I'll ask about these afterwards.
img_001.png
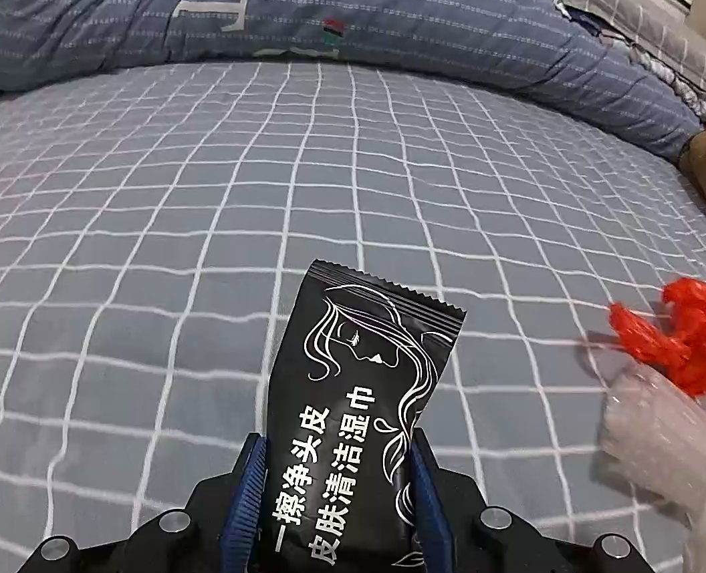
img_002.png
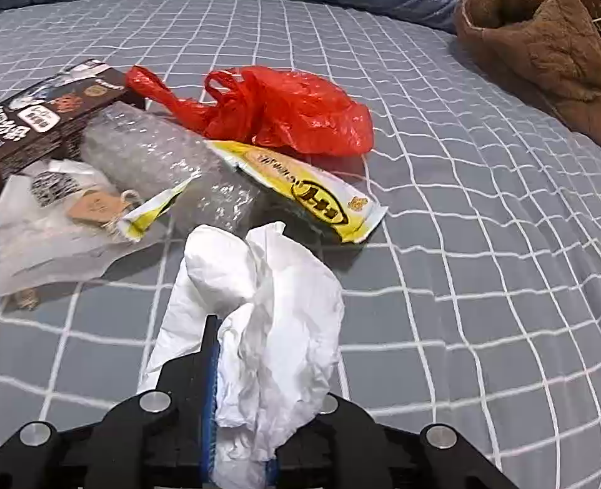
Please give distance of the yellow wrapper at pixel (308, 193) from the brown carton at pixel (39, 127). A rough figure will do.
20 centimeters
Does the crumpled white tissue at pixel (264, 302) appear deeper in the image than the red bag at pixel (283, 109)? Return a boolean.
false
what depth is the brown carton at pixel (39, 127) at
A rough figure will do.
22 centimeters
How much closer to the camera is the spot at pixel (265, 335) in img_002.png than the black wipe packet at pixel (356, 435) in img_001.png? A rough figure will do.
2 centimeters
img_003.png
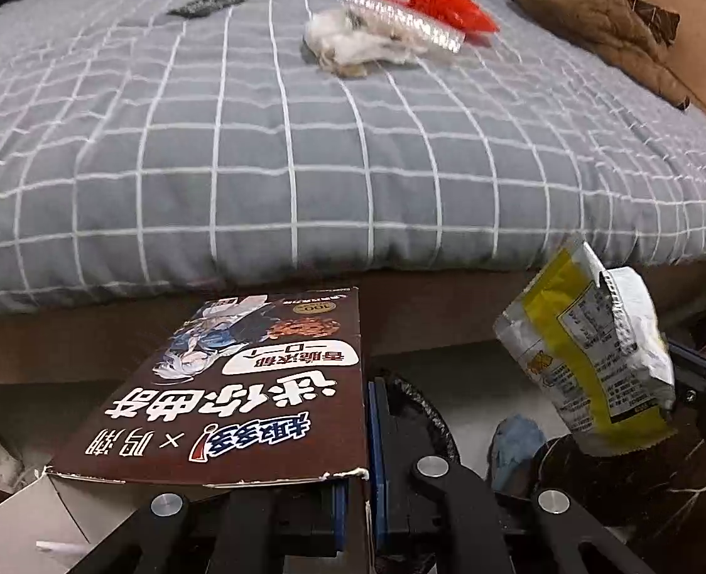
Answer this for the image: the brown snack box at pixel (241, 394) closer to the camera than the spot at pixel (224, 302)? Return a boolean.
true
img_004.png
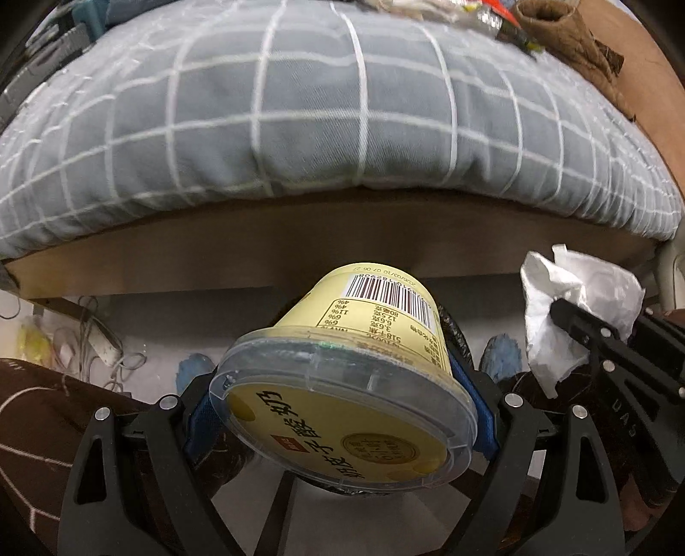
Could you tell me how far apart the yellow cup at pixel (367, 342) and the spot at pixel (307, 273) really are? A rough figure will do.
25 centimeters
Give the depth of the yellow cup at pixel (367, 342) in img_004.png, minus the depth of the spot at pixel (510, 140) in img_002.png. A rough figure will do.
-35 centimeters
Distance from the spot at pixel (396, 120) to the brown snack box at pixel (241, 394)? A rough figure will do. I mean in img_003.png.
23 centimeters
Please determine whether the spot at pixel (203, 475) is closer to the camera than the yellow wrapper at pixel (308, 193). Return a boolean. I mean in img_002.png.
true
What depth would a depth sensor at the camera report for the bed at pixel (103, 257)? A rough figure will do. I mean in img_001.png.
24 centimeters
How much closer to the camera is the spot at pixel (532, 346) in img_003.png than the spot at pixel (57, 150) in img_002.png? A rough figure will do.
4 centimeters
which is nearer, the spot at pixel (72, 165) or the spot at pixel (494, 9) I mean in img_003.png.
the spot at pixel (72, 165)
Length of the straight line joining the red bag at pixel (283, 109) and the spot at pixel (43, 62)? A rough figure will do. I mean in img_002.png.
40 centimeters
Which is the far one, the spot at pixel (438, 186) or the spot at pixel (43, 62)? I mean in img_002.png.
the spot at pixel (43, 62)
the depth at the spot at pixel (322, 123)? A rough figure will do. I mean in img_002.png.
27 centimeters
